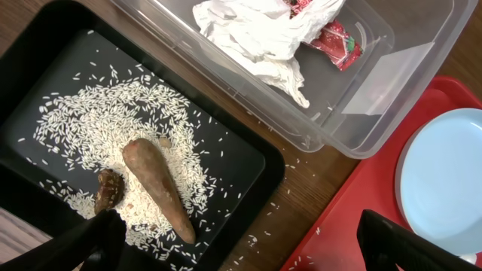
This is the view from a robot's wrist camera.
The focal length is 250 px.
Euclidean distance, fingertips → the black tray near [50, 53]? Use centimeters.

Around 27.0 cm, I'd say.

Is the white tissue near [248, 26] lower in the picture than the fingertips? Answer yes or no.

No.

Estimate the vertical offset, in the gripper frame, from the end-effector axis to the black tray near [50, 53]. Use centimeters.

In the tool frame, the vertical correction needed to align with the black tray near [50, 53] is 3.9 cm up.

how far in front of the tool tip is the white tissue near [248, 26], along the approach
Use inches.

Roughly 8.1 in.

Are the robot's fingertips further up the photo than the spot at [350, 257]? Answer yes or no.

Yes.

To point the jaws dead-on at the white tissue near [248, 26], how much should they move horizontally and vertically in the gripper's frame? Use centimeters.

It's 0.8 cm to the right and 6.3 cm up.

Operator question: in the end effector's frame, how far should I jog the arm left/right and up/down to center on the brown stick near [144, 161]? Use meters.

The sideways and vertical offset from the gripper's axis to the brown stick near [144, 161] is 0.091 m to the left and 0.051 m down.

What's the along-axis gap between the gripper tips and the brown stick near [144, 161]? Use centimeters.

12.7 cm in the pointing direction.

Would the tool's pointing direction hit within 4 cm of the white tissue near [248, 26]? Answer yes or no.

no

